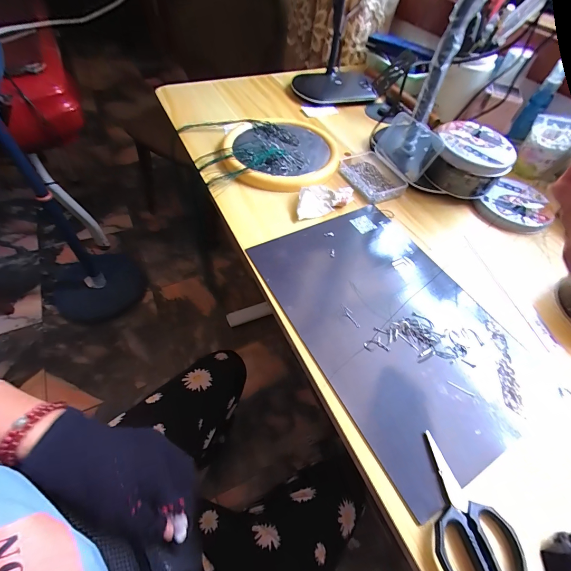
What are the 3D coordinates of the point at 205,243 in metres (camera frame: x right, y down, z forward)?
(-0.376, -0.197, 1.437)

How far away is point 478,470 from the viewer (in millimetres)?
248

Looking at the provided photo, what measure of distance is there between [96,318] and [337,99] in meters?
1.127

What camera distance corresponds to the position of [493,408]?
0.278m

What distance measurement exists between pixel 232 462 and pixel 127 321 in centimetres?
65.0

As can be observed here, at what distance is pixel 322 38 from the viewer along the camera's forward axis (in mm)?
742

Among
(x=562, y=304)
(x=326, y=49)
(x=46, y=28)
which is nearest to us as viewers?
(x=562, y=304)

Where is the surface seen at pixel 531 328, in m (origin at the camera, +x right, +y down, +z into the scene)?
(0.271, 0.047, 0.337)

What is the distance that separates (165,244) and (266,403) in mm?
873

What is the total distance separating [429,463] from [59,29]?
1403 mm

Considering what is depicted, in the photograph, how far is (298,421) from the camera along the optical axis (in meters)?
1.014

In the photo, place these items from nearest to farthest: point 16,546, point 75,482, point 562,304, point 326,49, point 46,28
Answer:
1. point 16,546
2. point 75,482
3. point 562,304
4. point 326,49
5. point 46,28

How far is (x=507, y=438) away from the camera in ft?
0.862

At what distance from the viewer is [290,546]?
1.446ft

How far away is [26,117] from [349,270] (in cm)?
100.2

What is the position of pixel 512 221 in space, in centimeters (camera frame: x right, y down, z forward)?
(31.6, -8.8, 42.5)

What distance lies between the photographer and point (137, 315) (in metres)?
1.204

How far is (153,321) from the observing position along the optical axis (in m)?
1.190

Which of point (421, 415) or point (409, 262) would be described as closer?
point (421, 415)

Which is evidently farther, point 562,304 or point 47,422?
point 562,304

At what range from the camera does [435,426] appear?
26.5 centimetres

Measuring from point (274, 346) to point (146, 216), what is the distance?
3.074 ft

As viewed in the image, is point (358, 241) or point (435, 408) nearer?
point (435, 408)
